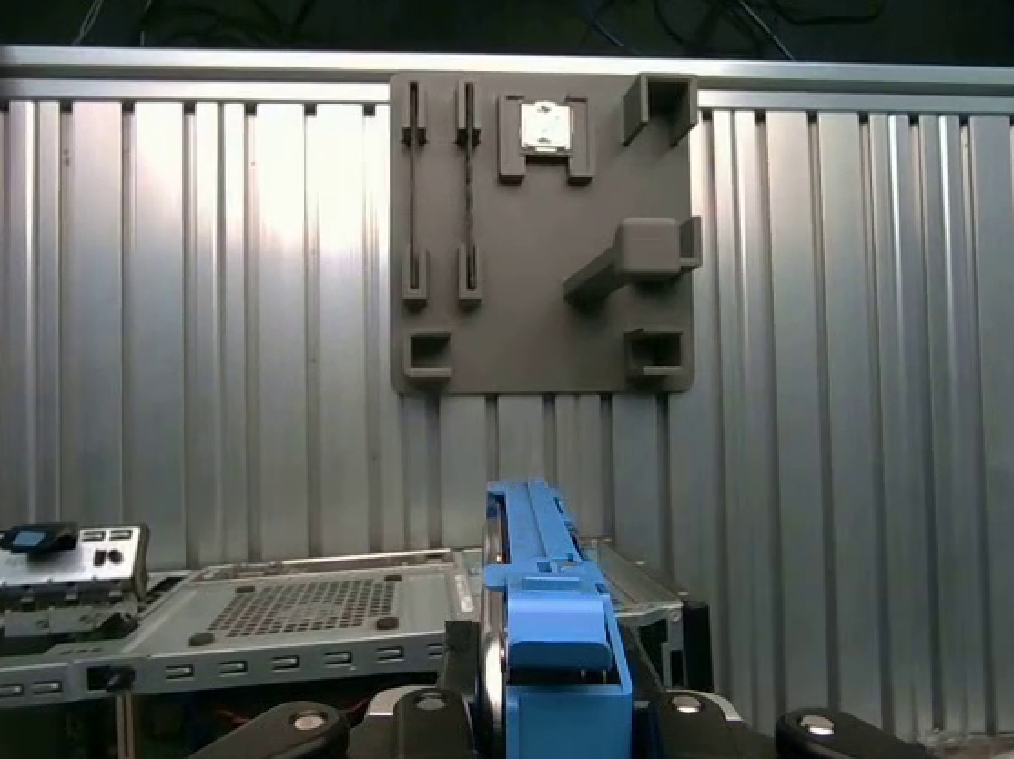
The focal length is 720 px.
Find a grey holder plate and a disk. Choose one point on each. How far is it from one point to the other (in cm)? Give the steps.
Grey holder plate: at (541, 232), depth: about 48.7 cm
Disk: at (545, 628), depth: about 10.9 cm
Offset in the image plane: about 13.7 cm
Depth offset = 48.7 - 10.9 = 37.8 cm
Total distance = sqrt(offset in the image plane^2 + depth offset^2) = sqrt(13.7^2 + 37.8^2) = 40.2 cm
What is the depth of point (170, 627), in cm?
34.0
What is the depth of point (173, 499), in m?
0.470
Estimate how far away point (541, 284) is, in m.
0.487
